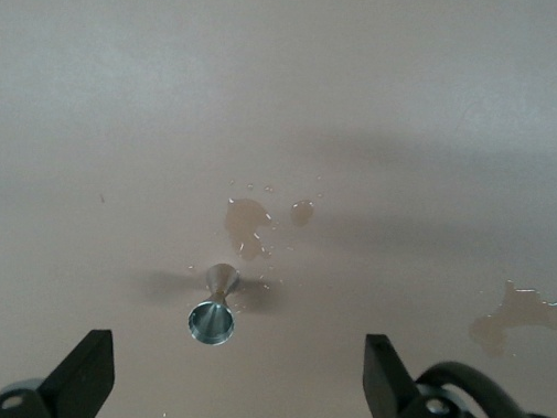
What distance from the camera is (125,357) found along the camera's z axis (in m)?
0.571

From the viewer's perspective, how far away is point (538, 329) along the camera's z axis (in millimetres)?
582

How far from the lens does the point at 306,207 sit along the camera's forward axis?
53.0cm

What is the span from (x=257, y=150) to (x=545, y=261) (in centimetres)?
39.7

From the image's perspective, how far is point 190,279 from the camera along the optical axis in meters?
0.547

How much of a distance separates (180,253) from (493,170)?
0.401 metres

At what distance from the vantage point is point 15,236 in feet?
1.722

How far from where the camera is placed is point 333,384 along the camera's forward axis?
0.590 m

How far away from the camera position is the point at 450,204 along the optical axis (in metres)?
0.537

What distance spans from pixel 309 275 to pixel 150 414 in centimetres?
29.7

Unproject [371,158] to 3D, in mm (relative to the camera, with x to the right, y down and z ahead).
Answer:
(112, -62, 519)

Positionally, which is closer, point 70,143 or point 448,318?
point 70,143

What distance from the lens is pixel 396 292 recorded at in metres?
0.562

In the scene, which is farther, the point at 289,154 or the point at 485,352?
the point at 485,352

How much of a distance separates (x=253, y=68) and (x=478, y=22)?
265 millimetres

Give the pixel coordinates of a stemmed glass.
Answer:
(211, 321)

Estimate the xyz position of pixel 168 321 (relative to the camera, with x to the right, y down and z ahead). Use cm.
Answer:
(-14.5, 14.7, 56.0)
